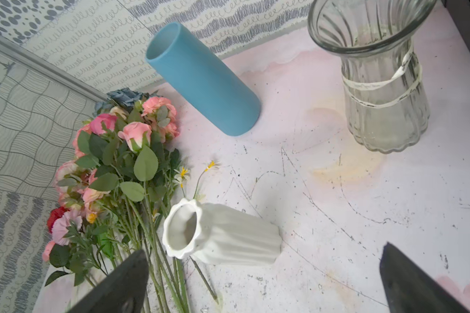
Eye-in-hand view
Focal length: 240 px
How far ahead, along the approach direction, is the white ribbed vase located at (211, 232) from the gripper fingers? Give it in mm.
102 millimeters
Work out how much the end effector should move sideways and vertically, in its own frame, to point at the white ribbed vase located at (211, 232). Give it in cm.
left: 5.0 centimeters; down: 10.6 centimeters
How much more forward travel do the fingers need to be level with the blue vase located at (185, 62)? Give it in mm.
278 millimeters
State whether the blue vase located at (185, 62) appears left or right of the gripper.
left
